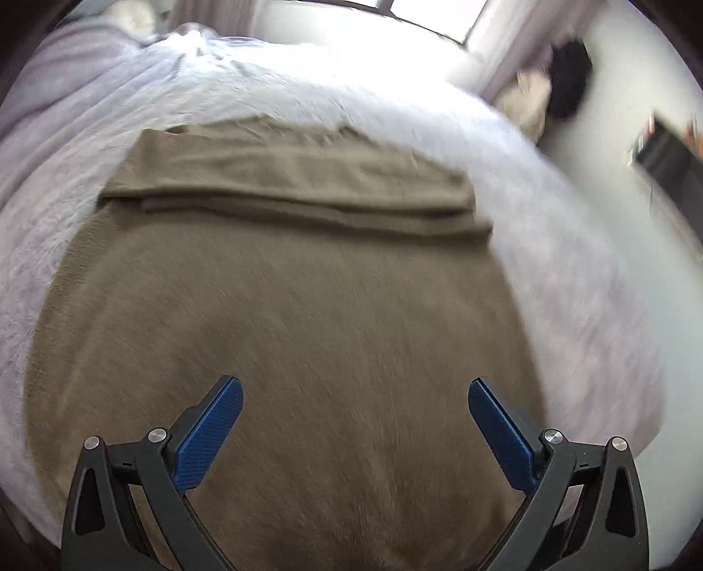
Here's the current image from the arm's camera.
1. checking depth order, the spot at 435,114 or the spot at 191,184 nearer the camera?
The spot at 191,184
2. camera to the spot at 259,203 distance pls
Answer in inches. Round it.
8 inches
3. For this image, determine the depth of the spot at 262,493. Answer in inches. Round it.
4 inches
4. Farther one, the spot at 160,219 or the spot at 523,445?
The spot at 160,219
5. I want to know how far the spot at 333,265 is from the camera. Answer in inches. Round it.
8 inches
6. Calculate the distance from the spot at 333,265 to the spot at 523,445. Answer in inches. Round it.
6 inches
